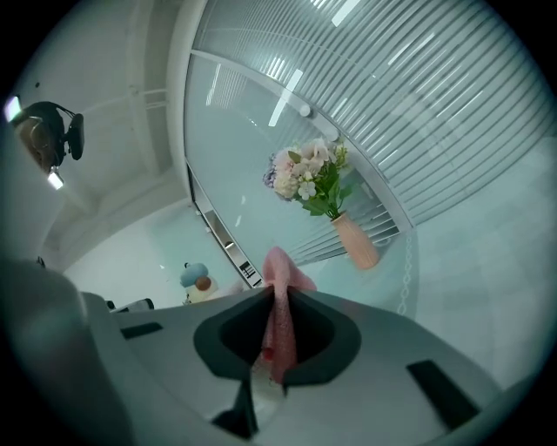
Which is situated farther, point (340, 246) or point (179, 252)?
point (179, 252)

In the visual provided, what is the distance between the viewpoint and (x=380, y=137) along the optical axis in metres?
0.214

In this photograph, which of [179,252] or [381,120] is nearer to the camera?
[381,120]

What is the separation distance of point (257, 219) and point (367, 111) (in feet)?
2.127

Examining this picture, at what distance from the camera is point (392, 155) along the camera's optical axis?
0.216 m

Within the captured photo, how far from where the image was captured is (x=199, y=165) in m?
1.035

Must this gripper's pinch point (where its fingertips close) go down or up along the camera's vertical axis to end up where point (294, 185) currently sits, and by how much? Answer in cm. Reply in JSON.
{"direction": "up", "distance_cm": 10.8}

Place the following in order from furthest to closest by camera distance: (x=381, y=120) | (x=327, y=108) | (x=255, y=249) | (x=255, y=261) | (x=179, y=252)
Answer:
(x=179, y=252) → (x=255, y=261) → (x=255, y=249) → (x=327, y=108) → (x=381, y=120)

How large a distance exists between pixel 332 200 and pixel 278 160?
0.398ft

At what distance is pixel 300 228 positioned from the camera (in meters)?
0.518

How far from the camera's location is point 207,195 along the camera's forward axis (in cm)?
120.4

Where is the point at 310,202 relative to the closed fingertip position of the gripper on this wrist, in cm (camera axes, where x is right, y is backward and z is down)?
(5.9, -11.5, -8.5)

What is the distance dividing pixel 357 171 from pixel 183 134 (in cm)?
160.3

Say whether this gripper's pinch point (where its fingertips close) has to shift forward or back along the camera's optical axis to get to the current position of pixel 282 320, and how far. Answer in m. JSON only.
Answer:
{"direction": "back", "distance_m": 0.018}

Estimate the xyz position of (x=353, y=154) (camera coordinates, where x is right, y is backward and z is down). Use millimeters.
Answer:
(166, -254, -150)

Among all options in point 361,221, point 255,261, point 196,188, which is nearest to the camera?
point 361,221

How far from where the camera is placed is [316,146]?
18.4 centimetres

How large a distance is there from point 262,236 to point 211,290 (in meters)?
0.677

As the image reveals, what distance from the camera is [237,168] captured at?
63.6cm

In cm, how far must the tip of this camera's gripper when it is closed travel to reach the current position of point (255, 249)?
85.3

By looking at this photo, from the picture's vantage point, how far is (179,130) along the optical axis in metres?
1.046

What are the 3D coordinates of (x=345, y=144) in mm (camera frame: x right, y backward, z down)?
(148, -256, -175)

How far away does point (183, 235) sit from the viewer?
1745 mm

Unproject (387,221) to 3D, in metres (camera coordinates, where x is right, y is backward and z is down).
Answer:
(0.273, -0.279, 0.001)

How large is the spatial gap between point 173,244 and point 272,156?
214.5 centimetres

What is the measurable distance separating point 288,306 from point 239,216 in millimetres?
825

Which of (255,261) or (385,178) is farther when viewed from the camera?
(255,261)
